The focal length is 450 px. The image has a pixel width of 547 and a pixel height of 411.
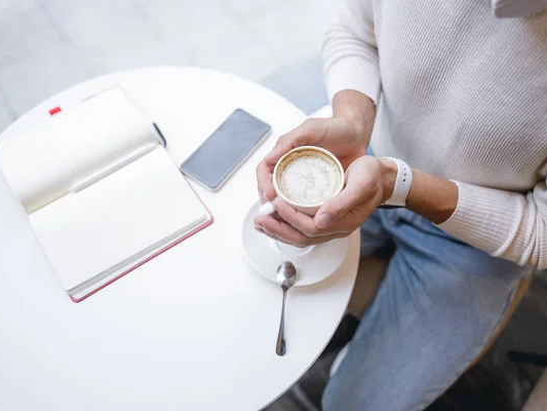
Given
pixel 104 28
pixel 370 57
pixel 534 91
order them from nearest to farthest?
pixel 534 91, pixel 370 57, pixel 104 28

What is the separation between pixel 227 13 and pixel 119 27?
1.57 ft

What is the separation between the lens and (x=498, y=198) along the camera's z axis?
0.88 metres

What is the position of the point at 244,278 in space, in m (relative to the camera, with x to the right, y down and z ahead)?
(-0.06, 0.14, 0.85)

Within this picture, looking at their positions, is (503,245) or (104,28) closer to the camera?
(503,245)

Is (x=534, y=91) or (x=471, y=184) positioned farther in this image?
(x=471, y=184)

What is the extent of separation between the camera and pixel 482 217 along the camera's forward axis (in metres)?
0.86

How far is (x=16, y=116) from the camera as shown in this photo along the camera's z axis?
1.74 metres

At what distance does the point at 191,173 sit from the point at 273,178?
278 mm

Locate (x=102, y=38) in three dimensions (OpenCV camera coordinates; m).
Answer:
(-0.74, -0.72, 1.91)

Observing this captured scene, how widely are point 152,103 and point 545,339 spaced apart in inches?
56.9

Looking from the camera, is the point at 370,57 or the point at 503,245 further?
the point at 370,57

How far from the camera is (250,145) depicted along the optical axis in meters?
0.96

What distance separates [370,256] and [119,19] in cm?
156

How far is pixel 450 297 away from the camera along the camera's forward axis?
3.17 ft

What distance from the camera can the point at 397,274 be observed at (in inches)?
40.6

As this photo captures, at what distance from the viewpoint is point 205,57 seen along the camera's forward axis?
6.21 feet

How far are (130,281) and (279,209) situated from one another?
34 centimetres

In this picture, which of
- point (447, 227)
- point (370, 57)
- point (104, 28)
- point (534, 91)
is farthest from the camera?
point (104, 28)

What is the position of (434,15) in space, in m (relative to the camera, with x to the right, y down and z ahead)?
(0.28, -0.33, 0.78)

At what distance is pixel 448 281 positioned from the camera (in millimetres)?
977

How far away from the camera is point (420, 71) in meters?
0.85

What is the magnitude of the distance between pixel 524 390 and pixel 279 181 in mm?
1223
